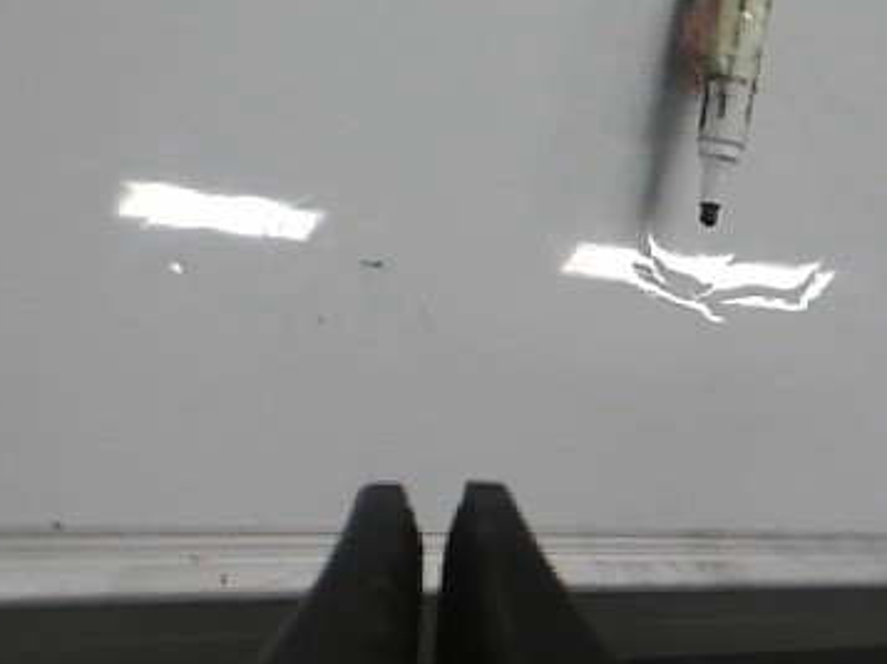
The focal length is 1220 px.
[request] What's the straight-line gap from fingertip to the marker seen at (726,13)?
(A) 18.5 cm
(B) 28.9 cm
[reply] (B)
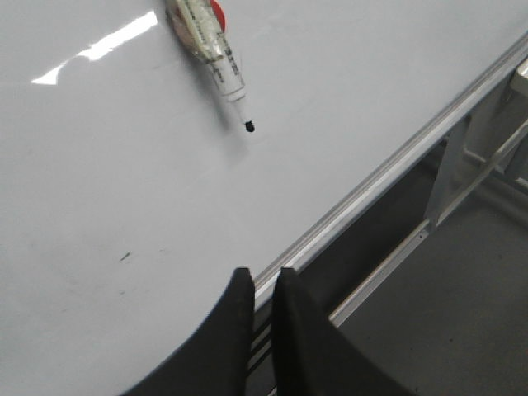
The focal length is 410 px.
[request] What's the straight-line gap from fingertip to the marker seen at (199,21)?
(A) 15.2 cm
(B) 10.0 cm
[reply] (A)
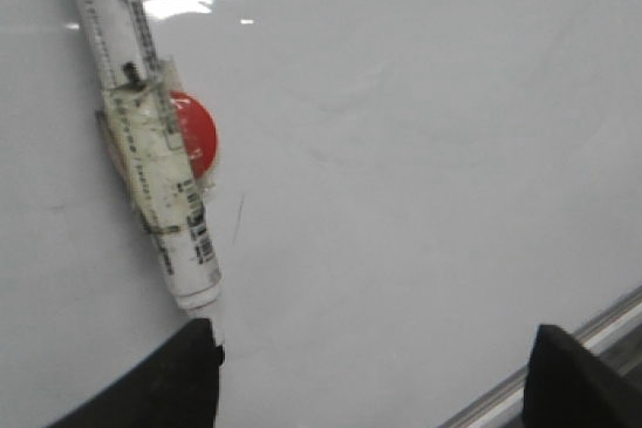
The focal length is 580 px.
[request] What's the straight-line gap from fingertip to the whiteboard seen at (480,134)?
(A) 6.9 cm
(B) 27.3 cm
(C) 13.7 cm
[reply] (C)
